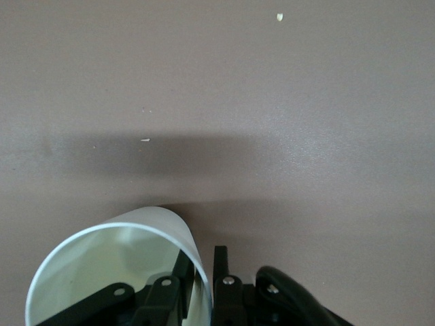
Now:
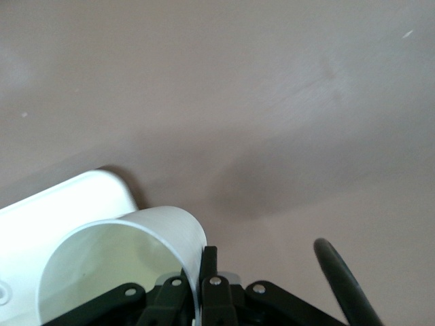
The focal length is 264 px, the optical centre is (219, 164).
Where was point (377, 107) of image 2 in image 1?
[88, 209]
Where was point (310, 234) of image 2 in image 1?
out of view
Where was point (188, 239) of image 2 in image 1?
moved
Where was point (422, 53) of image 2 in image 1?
[152, 168]
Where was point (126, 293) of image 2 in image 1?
on the gripper
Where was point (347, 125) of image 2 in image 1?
[49, 216]
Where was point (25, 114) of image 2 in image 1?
out of view
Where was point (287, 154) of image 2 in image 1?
out of view
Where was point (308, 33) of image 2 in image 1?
[37, 93]
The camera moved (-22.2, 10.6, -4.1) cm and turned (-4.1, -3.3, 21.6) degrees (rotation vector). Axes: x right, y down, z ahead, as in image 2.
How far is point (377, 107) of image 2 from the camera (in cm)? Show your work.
In image 1: (88, 209)
Lens distortion: small
With the camera's turn undone = (88, 209) rotated by (4.1, 3.3, -21.6) degrees = (129, 230)
Disparity in x = 129 - 377 = -248 px
Pixels from centre = 129 - 219 = -90 px
Depth = (focal length · move right - pixels from centre · move ahead) / disparity = (264 · (-22.2) - (-90) · (-4.1)) / (-248) = (-5860.8 - 369) / (-248) = -6229.8 / (-248) = 25.1 cm
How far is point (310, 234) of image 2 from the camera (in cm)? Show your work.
In image 1: out of view, so can't triangulate
Estimated depth ≈ 27.1 cm
